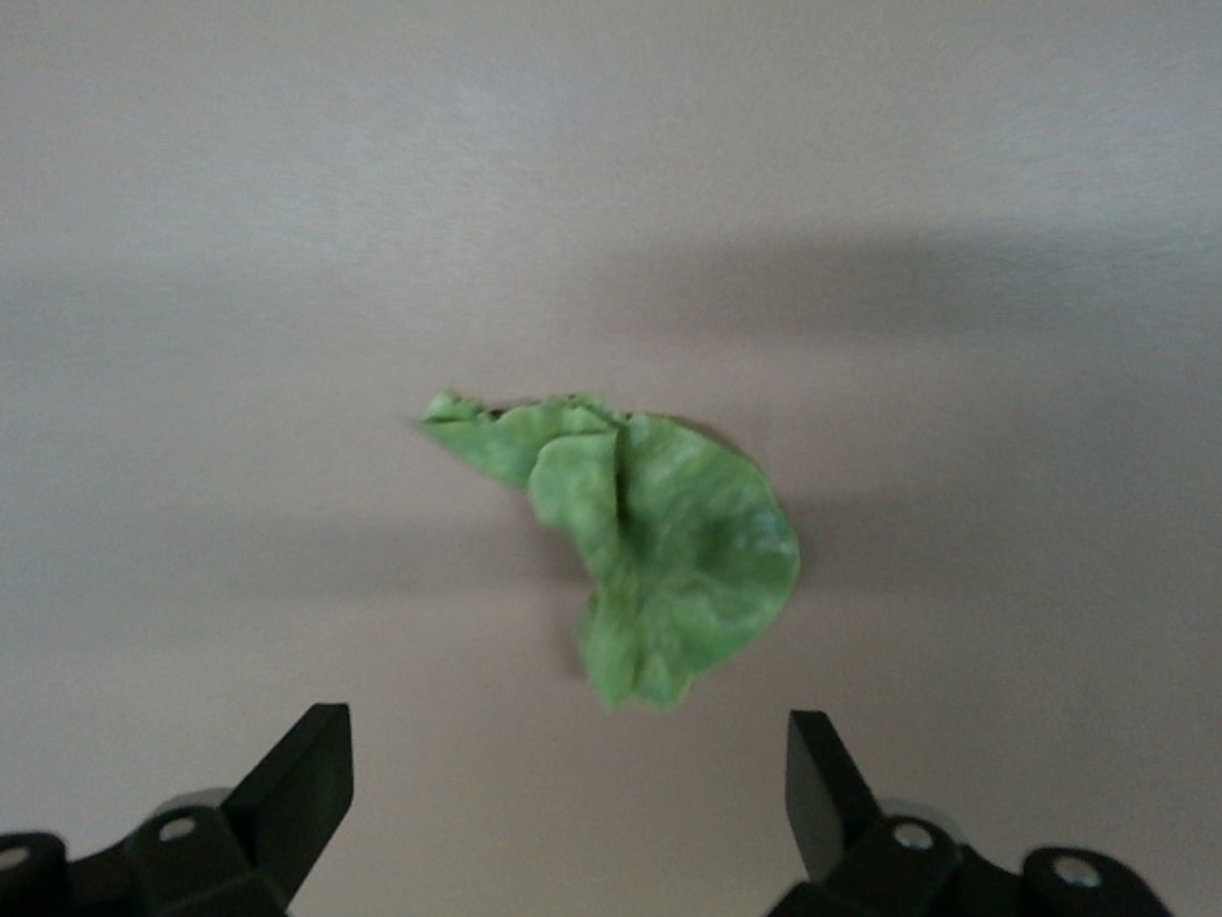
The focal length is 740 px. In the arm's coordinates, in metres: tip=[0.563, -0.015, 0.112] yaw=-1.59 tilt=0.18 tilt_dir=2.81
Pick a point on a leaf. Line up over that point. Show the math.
Leaf: at (680, 533)
Spot straight below the gripper: (600, 584)
Gap right in the image ≈ 0.027 m
Gap up in the image ≈ 0.014 m
Image right, in the arm's axes = (cos(yaw), sin(yaw)) = (cos(-1.59), sin(-1.59)) = (-0.019, -1.000)
Image up, in the arm's axes = (-sin(yaw), cos(yaw)) = (1.000, -0.019)
Move = gap right × image right + gap up × image up = 0.027 × (-0.019, -1.000) + 0.014 × (1.000, -0.019) = (0.013, -0.027) m
Target = tip + move = (0.563, -0.015) + (0.013, -0.027) = (0.576, -0.042) m
Length of the move = √(0.013² + (-0.027)²) = 0.030 m
Lined up to begin with (within 0.02 m)? 0.030 ≥ 0.02, so no
